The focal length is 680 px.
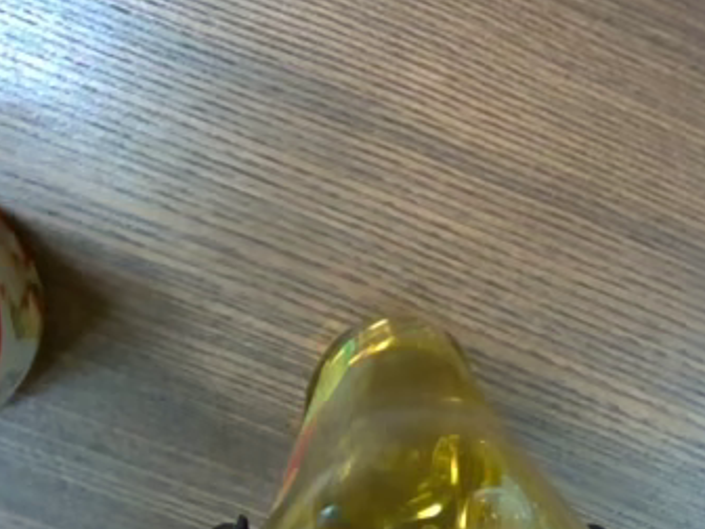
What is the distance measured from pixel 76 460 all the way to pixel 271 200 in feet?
0.294

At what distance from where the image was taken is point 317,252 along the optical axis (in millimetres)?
184

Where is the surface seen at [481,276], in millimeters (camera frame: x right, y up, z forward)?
(35, -3, 182)

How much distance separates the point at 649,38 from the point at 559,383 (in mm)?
95

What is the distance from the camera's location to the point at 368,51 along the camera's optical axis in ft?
0.593

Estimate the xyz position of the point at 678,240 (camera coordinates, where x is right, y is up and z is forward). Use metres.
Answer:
(0.089, 0.007, 0.179)

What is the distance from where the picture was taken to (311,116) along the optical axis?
0.182 m

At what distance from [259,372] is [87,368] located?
46 mm

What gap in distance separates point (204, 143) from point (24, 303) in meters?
0.060

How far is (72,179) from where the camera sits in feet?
0.610

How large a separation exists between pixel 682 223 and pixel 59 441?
180 mm

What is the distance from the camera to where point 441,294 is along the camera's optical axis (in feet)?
0.601

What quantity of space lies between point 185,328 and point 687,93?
0.148 m

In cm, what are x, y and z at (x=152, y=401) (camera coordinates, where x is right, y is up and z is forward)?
(-5.4, -3.8, 18.8)

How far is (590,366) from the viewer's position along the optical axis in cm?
18.2

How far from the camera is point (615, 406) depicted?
18.3cm

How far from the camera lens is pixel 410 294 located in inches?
7.23

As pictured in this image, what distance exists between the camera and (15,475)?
191mm
